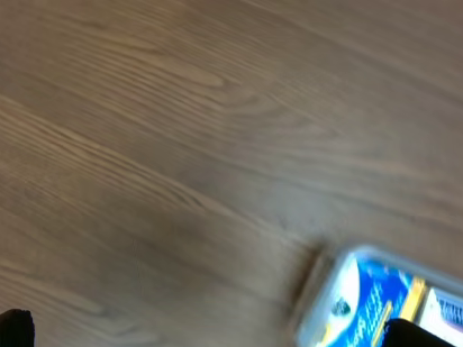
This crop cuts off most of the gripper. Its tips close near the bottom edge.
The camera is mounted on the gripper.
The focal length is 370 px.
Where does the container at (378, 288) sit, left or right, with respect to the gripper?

right

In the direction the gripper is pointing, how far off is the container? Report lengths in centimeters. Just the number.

21.4

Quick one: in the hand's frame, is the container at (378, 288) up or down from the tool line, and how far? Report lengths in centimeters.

down: 16.0

